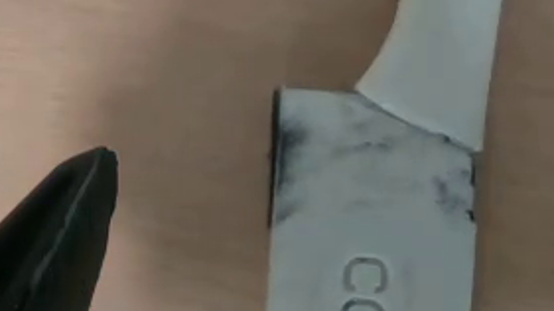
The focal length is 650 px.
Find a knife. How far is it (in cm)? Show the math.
Location: (377, 144)
Edge pixels: (273, 157), (475, 182)
Size in the image = √((475 − 273)² + (182 − 157)²) = 204 px
Physical size ≈ 4.7 cm
Depth = focal length × physical size ÷ size in the image = 650 × 4.7 ÷ 204 = 15.0 cm
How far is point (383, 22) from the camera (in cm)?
17.0
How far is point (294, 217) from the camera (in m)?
0.149
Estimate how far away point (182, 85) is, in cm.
16.9
